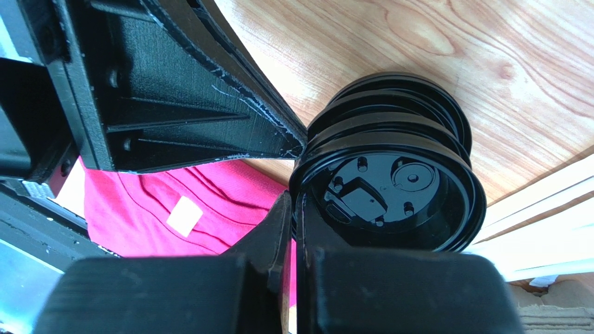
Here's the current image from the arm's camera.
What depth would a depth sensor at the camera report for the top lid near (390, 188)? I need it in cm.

About 14.1cm.

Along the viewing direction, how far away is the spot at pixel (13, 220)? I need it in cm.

About 40.6cm.

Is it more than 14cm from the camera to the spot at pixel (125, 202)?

Yes.

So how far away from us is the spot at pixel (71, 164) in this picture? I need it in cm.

About 10.1cm.

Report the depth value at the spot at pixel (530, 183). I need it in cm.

About 19.9cm.

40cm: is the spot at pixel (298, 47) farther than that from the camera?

No.

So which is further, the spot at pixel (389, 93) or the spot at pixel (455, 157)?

The spot at pixel (389, 93).

